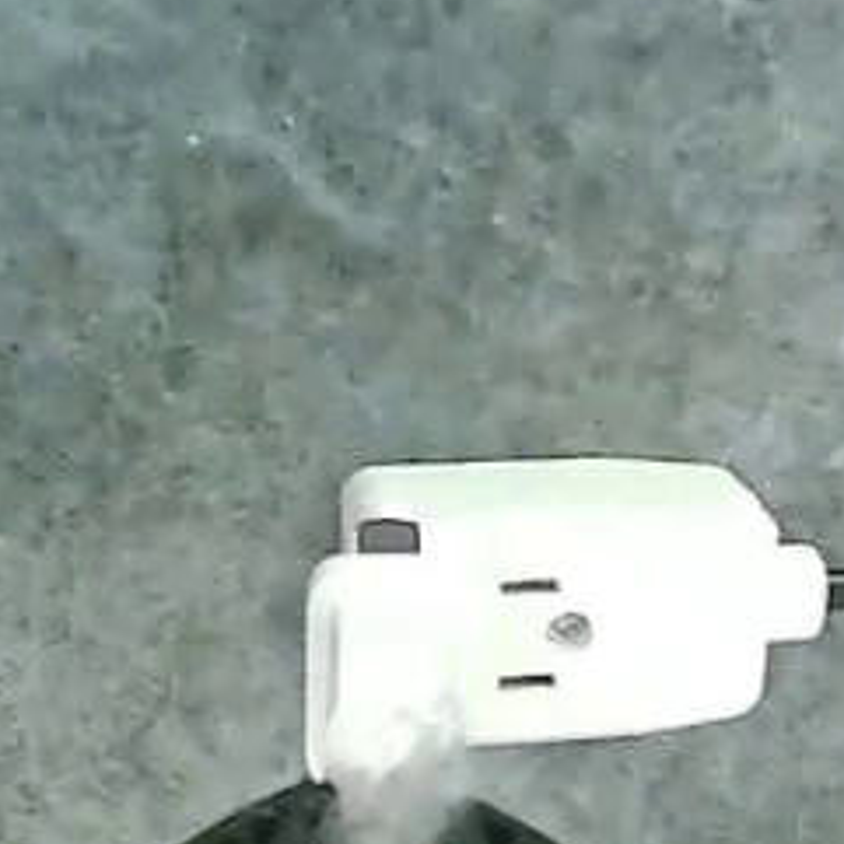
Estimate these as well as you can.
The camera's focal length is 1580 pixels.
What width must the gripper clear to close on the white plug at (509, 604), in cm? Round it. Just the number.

3

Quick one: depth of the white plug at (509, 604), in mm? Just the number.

178

